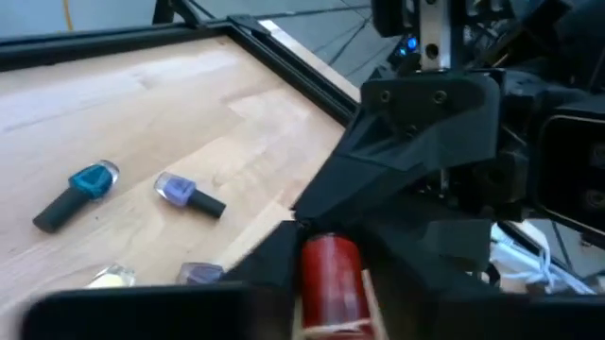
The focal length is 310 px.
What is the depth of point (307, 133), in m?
0.444
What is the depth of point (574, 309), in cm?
3.5
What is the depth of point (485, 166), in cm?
12.2
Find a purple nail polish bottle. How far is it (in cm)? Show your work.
Pixel: (175, 187)
Endpoints: (156, 182), (223, 209)
Size in the image = √((223 - 156)² + (209 - 182)²) = 72 px
Physical size ≈ 6.5 cm
Distance = focal length × physical size / size in the image = 310 × 6.5 / 72 = 28.0 cm
